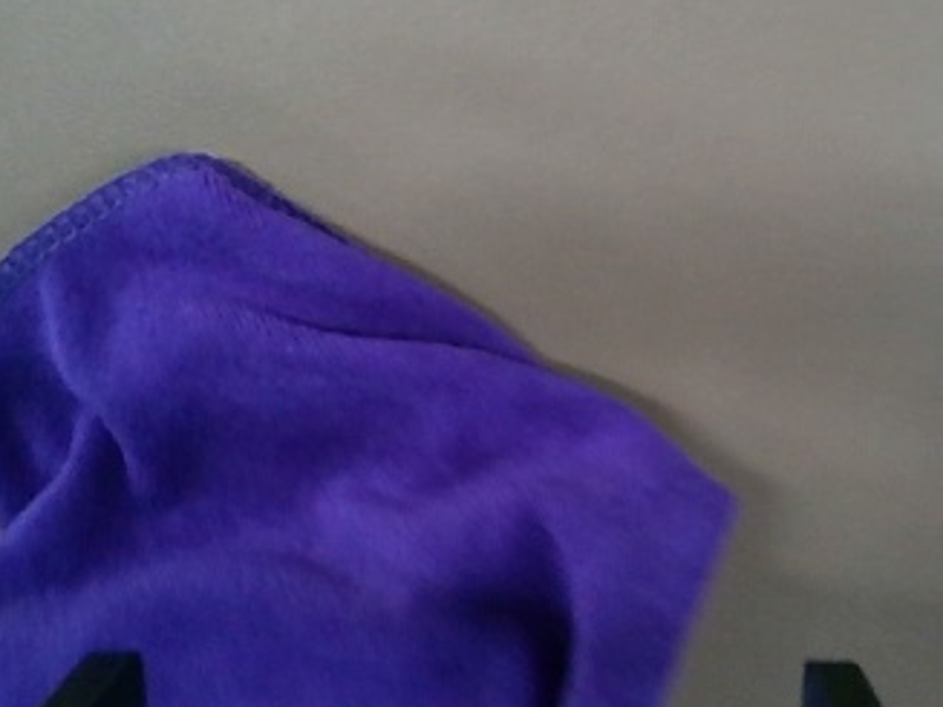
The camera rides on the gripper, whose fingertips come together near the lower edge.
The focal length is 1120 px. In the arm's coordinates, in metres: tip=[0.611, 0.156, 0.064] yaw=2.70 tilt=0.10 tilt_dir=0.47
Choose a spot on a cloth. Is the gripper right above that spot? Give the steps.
Cloth: at (399, 561)
Going straight down, the gripper lands at: (509, 562)
Error right in the picture ≈ -0.020 m
Error up in the picture ≈ -0.002 m
Picture right, in the arm's axes = (cos(yaw), sin(yaw)) = (cos(2.70), sin(2.70)) = (-0.904, 0.427)
Picture up, in the arm's axes = (-sin(yaw), cos(yaw)) = (-0.427, -0.904)
Move = error right × picture right + error up × picture up = -0.020 × (-0.904, 0.427) + (-0.002) × (-0.427, -0.904) = (0.019, -0.007) m
Target = tip + move = (0.611, 0.156) + (0.019, -0.007) = (0.630, 0.149) m
Distance to move = √(0.019² + (-0.007)²) = 0.02025 m
Lined up (within 0.02 m)? 0.02025 ≥ 0.02, so no
